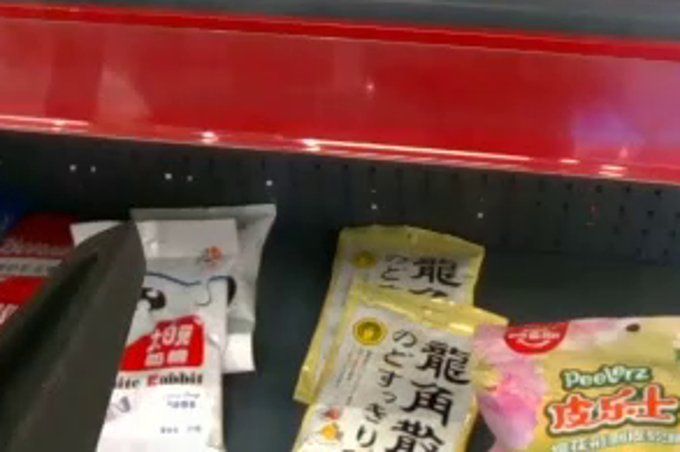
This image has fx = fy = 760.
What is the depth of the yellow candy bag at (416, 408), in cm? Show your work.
Actual span ≈ 12.1 cm
Edges: (322, 378), (470, 426)
Apparent span = √((470 − 322)² + (426 − 378)²) = 156 px
Depth = focal length × actual span ÷ apparent span = 760 × 12.1 ÷ 156 = 58.9 cm
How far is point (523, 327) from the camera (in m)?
0.429
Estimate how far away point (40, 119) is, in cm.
23.9
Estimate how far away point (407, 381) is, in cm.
60.6
